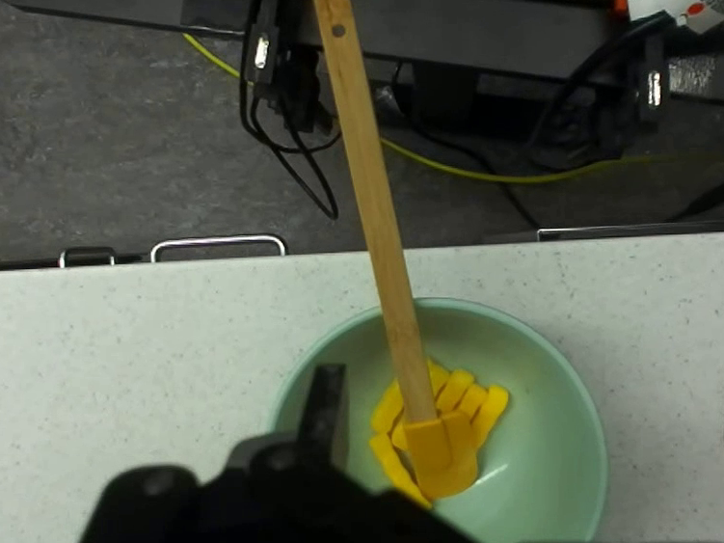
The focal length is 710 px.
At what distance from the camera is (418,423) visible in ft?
1.184

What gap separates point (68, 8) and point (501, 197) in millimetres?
892

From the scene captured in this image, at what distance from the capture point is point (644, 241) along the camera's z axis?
1.321 feet

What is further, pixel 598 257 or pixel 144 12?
pixel 144 12

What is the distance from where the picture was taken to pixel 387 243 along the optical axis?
0.300 meters

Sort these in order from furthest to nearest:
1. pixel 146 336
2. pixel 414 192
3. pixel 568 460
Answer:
pixel 414 192 > pixel 146 336 > pixel 568 460

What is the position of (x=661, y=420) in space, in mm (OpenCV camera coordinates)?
(178, 89, 408)

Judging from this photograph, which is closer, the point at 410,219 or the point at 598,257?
the point at 598,257

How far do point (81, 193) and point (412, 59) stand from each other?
104.1 centimetres

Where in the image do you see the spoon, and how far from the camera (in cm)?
[385,241], 30.0 cm

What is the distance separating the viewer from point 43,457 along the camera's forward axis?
0.452m

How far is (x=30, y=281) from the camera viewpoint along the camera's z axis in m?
0.445

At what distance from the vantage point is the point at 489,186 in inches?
49.02

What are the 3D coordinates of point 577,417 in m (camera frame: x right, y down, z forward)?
(0.105, 0.071, 0.338)

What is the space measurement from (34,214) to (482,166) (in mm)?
827

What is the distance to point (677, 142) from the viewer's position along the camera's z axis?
3.906 feet

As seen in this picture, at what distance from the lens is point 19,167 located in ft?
4.385

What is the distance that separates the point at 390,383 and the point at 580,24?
0.807 ft
